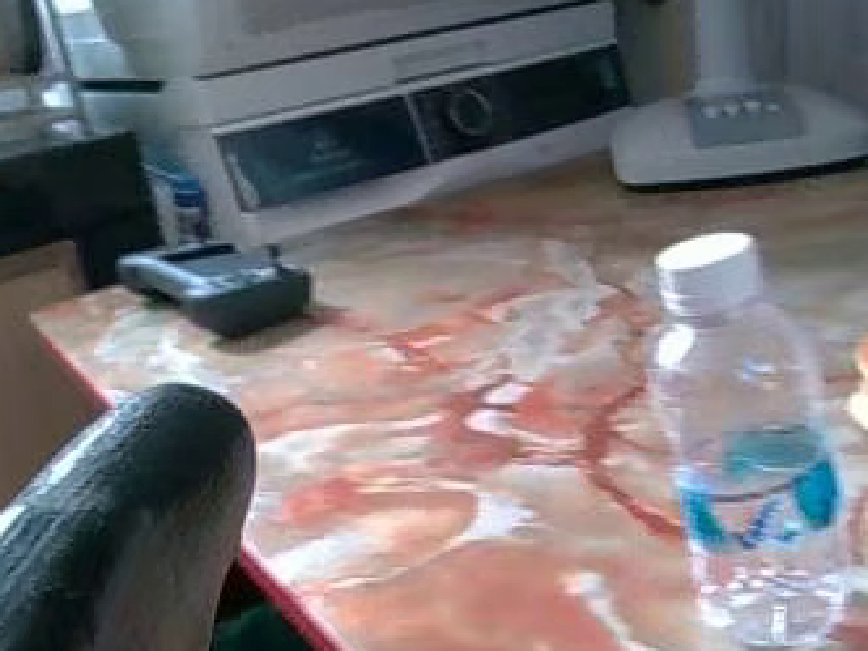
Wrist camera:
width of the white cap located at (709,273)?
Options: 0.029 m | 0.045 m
0.029 m
